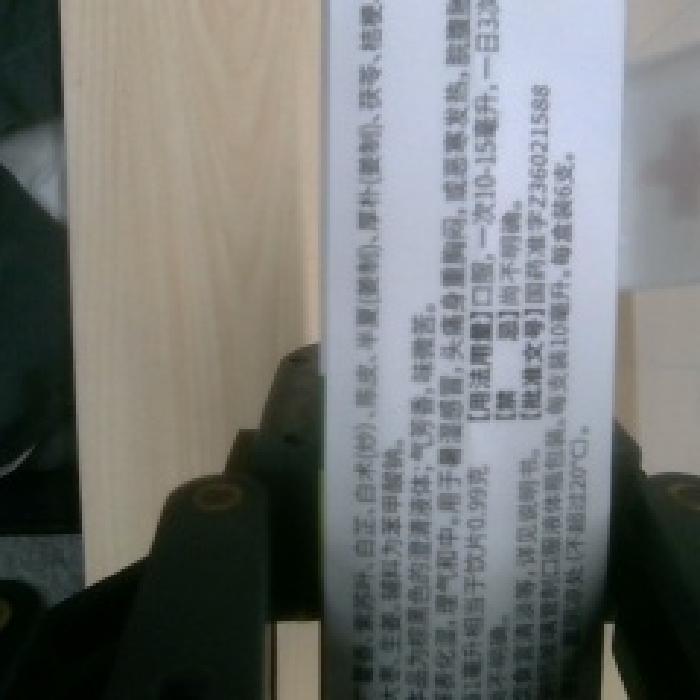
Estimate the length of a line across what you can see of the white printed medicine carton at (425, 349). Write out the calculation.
True span ≈ 3.1 cm
Opposite edges: (322, 348), (613, 351)
Apparent span = √((613 − 322)² + (351 − 348)²) = 291 px
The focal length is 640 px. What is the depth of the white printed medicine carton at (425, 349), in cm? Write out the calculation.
Depth = focal length × true span ÷ apparent span = 640 × 3.1 ÷ 291 = 6.8 cm
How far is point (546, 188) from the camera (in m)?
0.064
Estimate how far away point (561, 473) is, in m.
0.068
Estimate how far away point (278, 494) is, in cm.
7.7
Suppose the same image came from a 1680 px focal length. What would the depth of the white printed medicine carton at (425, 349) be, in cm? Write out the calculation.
Depth = focal length × true span ÷ apparent span = 1680 × 3.1 ÷ 291 = 17.9 cm
